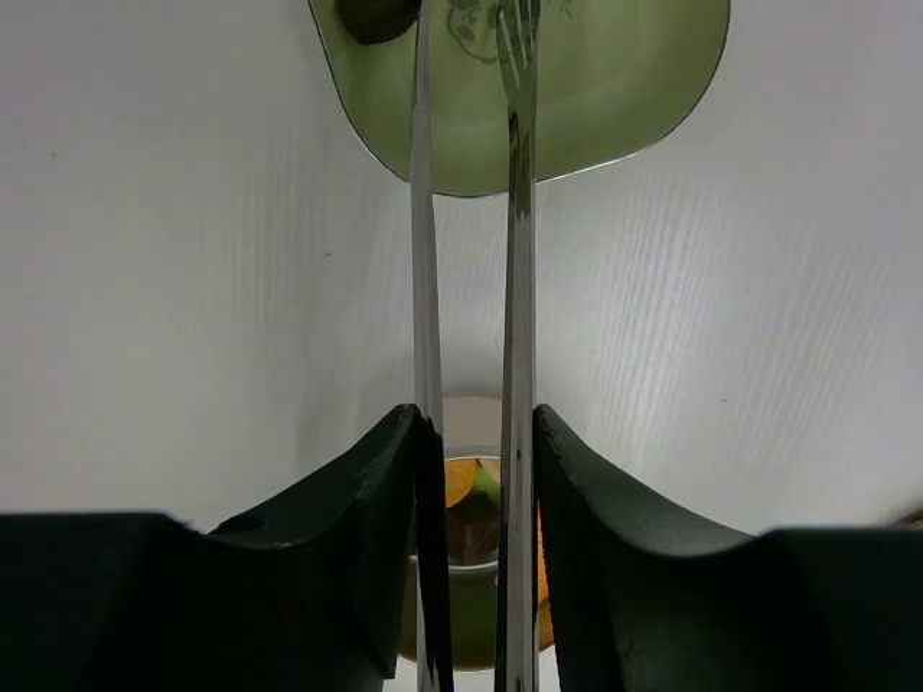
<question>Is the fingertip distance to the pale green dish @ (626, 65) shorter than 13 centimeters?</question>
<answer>no</answer>
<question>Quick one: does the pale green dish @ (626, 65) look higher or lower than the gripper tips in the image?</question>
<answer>higher</answer>
